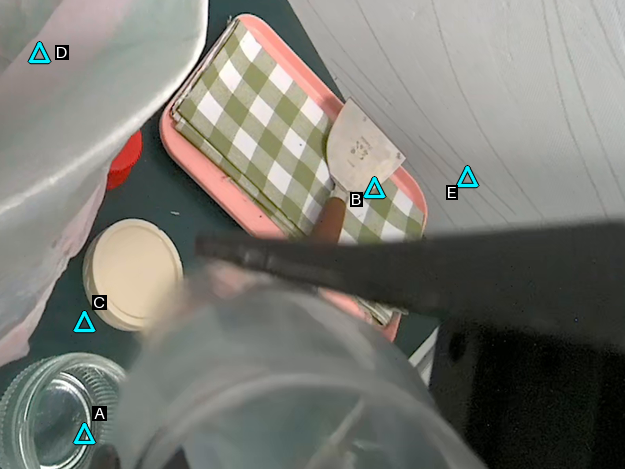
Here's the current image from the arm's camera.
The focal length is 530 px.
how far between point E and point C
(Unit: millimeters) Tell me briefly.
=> Point E and point C sit about 485 mm from each other.
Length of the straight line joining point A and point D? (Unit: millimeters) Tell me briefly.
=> Taking depth into account, point A and point D are 248 mm apart.
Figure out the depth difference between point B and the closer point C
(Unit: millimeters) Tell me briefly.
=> Behind point C, at a greater camera distance, sits point B, by 263 mm.
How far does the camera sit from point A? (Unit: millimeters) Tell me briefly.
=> The range from the camera to point A is 345 mm.
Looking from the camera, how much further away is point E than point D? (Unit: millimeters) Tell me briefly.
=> The additional distance from the camera to point E, beyond point D, is 491 mm.
